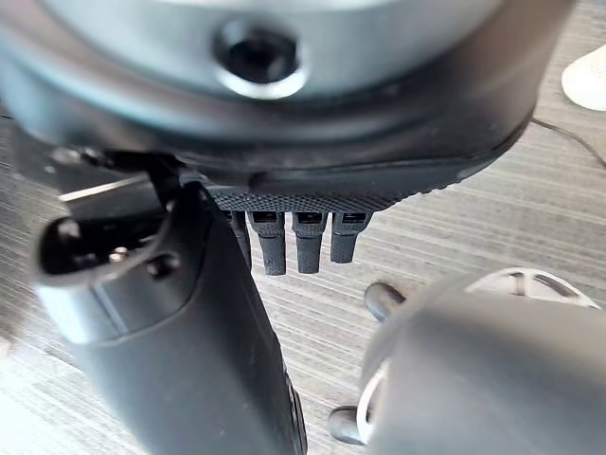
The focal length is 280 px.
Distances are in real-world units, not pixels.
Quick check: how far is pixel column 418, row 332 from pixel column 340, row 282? 527 millimeters or so.
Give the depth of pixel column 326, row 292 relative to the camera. Its depth is about 611 millimeters.
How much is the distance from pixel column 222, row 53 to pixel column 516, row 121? Roughly 64 millimeters in a straight line.
